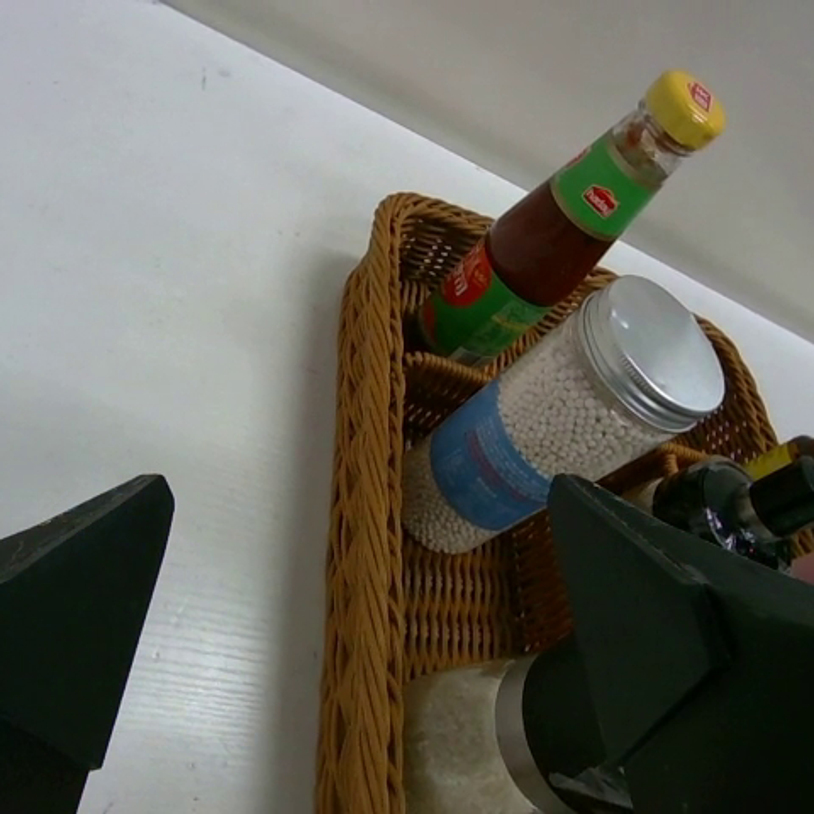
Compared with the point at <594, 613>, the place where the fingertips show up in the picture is higher.
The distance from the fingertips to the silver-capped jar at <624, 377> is 11.4 cm.
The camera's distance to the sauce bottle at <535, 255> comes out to 30.9 cm.
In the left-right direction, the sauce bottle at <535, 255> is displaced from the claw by 7.8 cm right.
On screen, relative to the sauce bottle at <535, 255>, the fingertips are lower.
